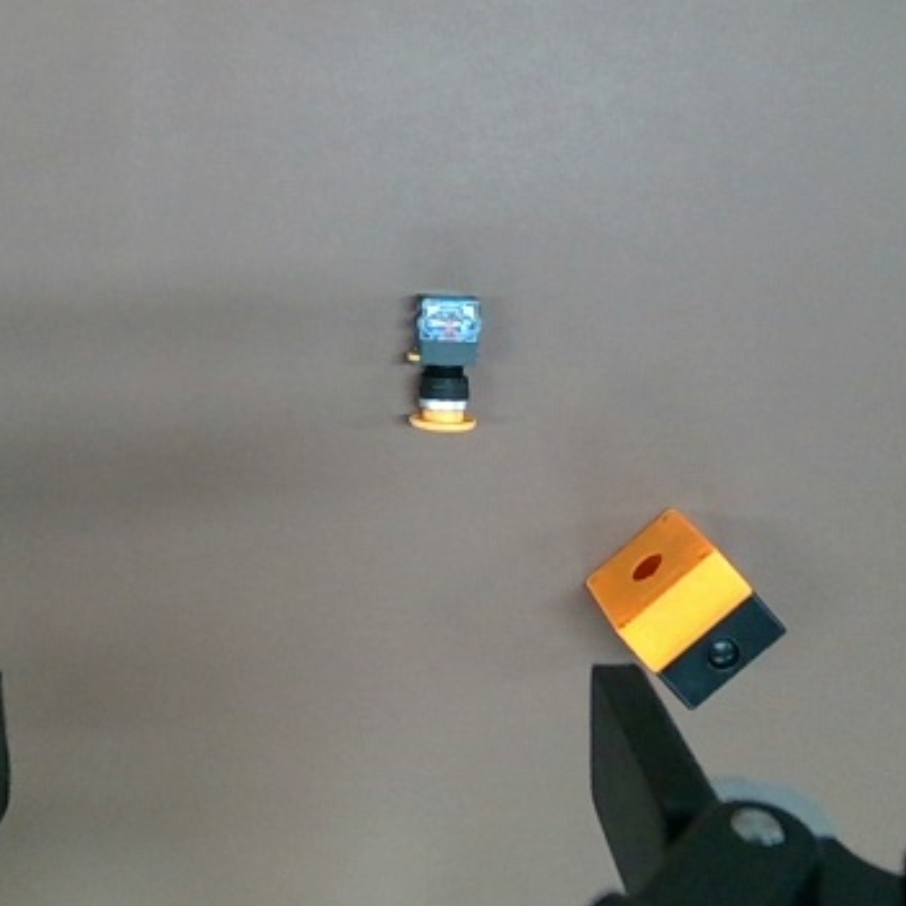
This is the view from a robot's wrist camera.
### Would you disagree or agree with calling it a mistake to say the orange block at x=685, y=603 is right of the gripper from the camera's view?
disagree

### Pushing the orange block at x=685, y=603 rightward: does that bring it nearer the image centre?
no

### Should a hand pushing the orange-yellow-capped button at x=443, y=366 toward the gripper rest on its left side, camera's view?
no

